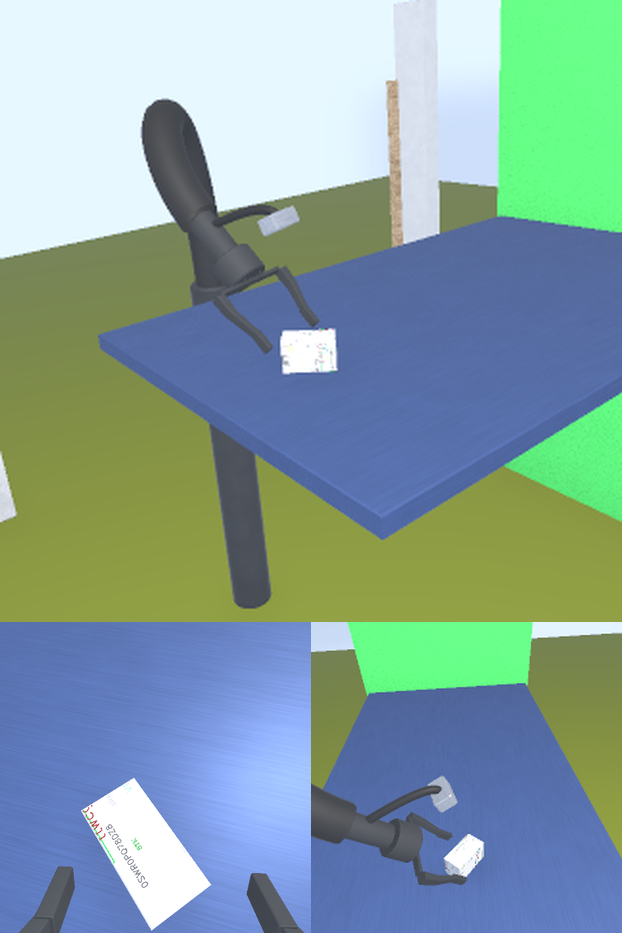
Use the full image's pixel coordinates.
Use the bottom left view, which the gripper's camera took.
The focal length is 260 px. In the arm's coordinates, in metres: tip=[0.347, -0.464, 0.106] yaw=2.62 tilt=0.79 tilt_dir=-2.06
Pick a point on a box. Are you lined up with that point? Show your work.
Box: pixel (145, 853)
Spot straight below the gripper: (158, 883)
Gap right in the picture ≈ -0.009 m
Gap up in the picture ≈ 0.014 m
Picture right, in the arm's axes = (cos(yaw), sin(yaw)) = (cos(2.62), sin(2.62)) = (-0.867, 0.498)
Picture up, in the arm's axes = (-sin(yaw), cos(yaw)) = (-0.498, -0.867)
Move = gap right * picture right + gap up * picture up = -0.009 * (-0.867, 0.498) + 0.014 * (-0.498, -0.867) = (0.001, -0.017) m
New position = tip + move = (0.347, -0.464) + (0.001, -0.017) = (0.348, -0.481) m
Length of the move = sqrt(0.001^2 + (-0.017)^2) = 0.017 m
Lined up (within 0.02 m)? 0.017 < 0.02, so yes
